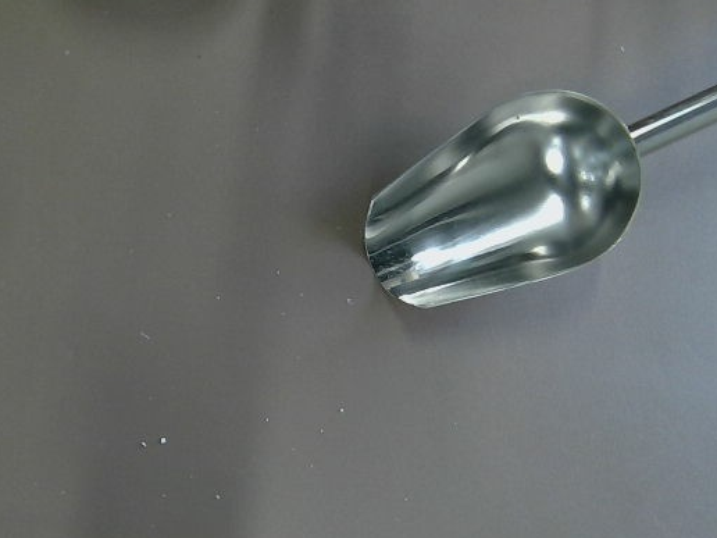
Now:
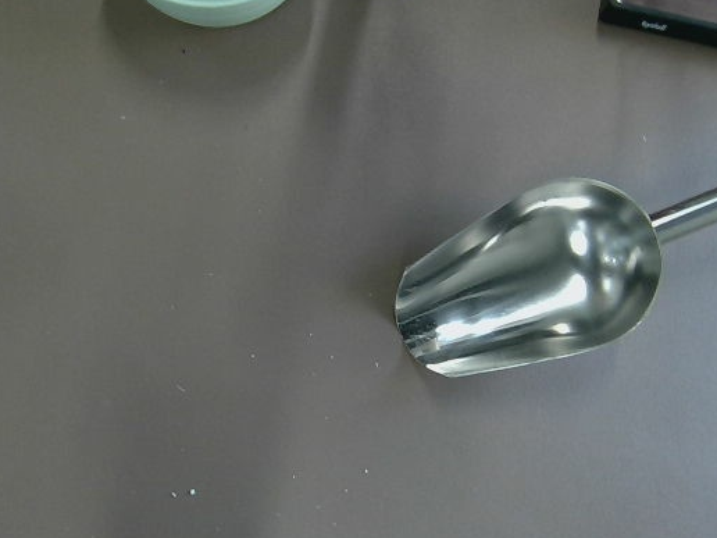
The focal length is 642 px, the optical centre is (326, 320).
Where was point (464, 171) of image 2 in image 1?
[433, 92]
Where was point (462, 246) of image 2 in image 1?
[432, 169]
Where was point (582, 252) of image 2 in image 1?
[559, 170]
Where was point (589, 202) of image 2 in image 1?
[565, 116]
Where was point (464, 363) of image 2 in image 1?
[439, 292]
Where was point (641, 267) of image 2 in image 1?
[620, 183]
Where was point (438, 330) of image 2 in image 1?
[411, 260]
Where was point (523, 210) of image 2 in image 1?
[495, 128]
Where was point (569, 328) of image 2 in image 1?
[546, 250]
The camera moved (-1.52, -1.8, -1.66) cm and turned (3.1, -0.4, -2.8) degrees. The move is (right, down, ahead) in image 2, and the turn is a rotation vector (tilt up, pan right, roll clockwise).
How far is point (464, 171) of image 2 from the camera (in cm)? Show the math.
In image 1: (433, 92)
Lens distortion: small
With the camera's turn undone = (433, 92) rotated by (-3.1, 0.4, 2.8) degrees = (446, 136)
Shift in y = 136 − 171 = -35 px
Pixels from centre = 136 − 320 = -184 px
Depth = (focal length × move down − pixels from centre × move ahead) / shift = (642 × (-1.8) − (-184) × (-1.66)) / (-35) = (-1155.6 − 305.44) / (-35) = -1461.04 / (-35) = 41.7 cm
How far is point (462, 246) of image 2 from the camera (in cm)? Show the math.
In image 1: (432, 169)
Lens distortion: small
With the camera's turn undone = (432, 169) rotated by (-3.1, 0.4, 2.8) degrees = (442, 210)
Shift in y = 210 − 246 = -36 px
Pixels from centre = 210 − 320 = -110 px
Depth = (focal length × move down − pixels from centre × move ahead) / shift = (642 × (-1.8) − (-110) × (-1.66)) / (-36) = (-1155.6 − 182.6) / (-36) = -1338.2 / (-36) = 37.2 cm
